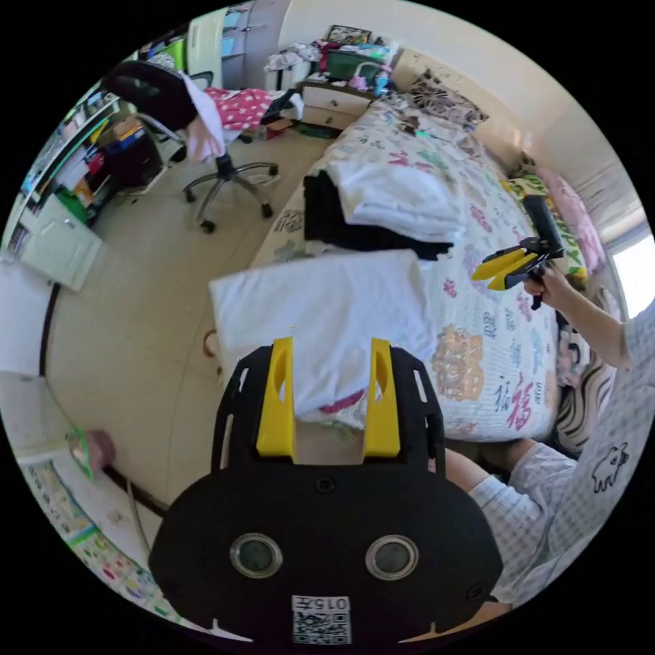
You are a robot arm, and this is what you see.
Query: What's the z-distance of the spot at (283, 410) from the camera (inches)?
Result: 2.9 inches
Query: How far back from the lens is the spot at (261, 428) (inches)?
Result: 2.6 inches
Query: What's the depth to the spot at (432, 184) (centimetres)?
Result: 28.5 centimetres
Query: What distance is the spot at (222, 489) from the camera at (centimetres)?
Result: 4.1 centimetres
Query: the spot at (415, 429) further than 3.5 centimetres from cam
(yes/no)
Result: Yes
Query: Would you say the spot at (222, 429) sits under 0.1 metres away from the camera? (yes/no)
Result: Yes
